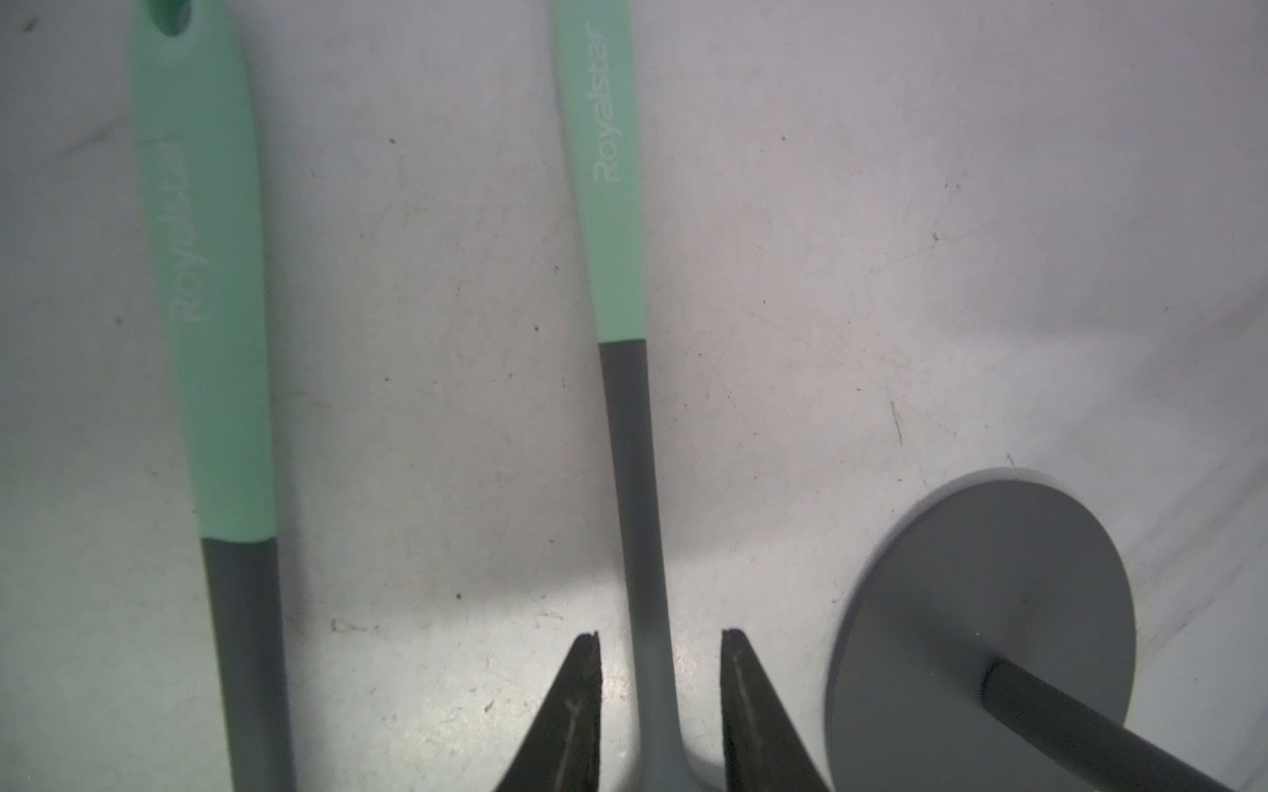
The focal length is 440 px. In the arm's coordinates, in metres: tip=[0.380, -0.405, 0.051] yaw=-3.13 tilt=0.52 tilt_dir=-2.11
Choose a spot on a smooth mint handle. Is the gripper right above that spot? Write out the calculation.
Smooth mint handle: at (191, 100)
Going straight down, the gripper lands at: (630, 598)
Error right in the picture ≈ -0.090 m
Error up in the picture ≈ 0.107 m
Picture right, in the arm's axes = (cos(yaw), sin(yaw)) = (cos(-3.13), sin(-3.13)) = (-1.000, -0.012)
Picture up, in the arm's axes = (-sin(yaw), cos(yaw)) = (0.012, -1.000)
Move = error right × picture right + error up × picture up = -0.090 × (-1.000, -0.012) + 0.107 × (0.012, -1.000) = (0.091, -0.106) m
Goal = tip + move = (0.380, -0.405) + (0.091, -0.106) = (0.471, -0.511) m
Length of the move = √(0.091² + (-0.106)²) = 0.140 m
Lined up (within 0.02 m)? 0.140 ≥ 0.02, so no
